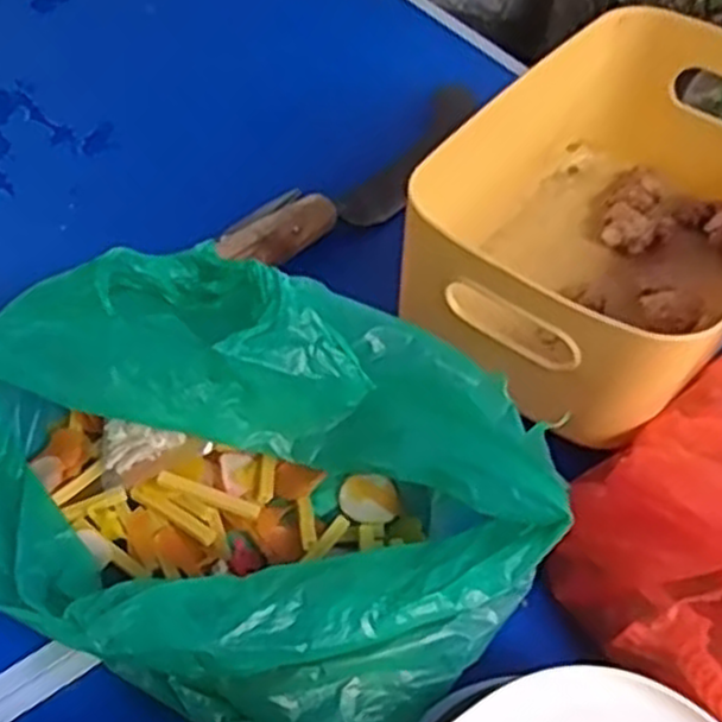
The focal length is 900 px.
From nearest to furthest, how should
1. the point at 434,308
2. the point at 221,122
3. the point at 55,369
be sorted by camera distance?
the point at 55,369
the point at 434,308
the point at 221,122

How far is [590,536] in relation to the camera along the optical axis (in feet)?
1.367

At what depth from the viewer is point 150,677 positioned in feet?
1.196

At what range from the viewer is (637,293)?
0.555 m

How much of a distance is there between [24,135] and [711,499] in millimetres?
491

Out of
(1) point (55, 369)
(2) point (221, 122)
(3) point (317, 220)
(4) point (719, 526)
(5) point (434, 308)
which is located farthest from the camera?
(2) point (221, 122)

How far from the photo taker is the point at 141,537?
41.9 centimetres

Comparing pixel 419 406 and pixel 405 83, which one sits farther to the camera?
pixel 405 83

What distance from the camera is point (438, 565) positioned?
1.221ft

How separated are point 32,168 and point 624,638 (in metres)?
0.460

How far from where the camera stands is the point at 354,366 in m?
0.418

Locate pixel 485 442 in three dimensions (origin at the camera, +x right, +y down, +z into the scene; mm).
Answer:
(51, 35, 386)

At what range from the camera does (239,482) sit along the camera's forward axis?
0.434m

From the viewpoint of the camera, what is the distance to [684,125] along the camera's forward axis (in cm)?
59.9

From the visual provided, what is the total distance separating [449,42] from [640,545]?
0.484 m

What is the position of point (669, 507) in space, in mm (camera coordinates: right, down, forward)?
(124, 62, 383)

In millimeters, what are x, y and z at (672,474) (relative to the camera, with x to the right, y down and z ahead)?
(125, 48, 383)

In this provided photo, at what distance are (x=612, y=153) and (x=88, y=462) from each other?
0.394 m

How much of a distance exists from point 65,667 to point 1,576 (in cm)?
5.1

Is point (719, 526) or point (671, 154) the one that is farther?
point (671, 154)

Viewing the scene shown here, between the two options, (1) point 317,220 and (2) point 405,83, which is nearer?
(1) point 317,220

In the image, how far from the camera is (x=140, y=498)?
0.425 m

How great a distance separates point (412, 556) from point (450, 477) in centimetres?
3.7
